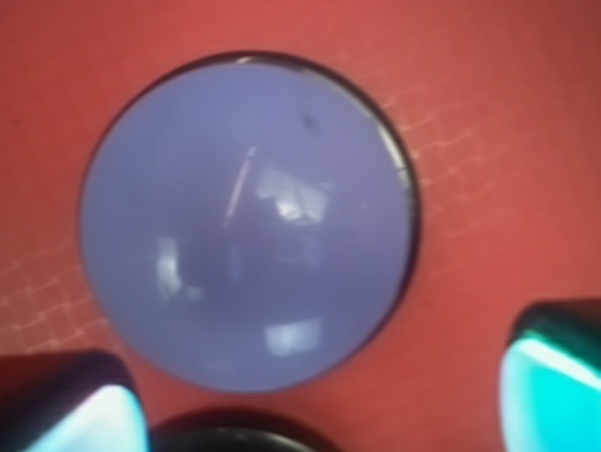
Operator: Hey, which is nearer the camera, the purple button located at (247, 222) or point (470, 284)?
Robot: The purple button located at (247, 222).
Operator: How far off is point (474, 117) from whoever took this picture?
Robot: About 13.2 centimeters.
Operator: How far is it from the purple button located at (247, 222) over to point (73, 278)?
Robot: About 6.5 centimeters.
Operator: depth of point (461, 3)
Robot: About 12.9 centimeters.
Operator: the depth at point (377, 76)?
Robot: About 13.1 centimeters.
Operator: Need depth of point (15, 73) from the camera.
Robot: About 13.0 centimeters.
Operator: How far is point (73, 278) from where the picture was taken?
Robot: About 13.5 centimeters.
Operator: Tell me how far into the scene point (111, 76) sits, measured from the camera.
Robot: About 13.1 centimeters.
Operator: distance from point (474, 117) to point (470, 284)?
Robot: About 4.7 centimeters.
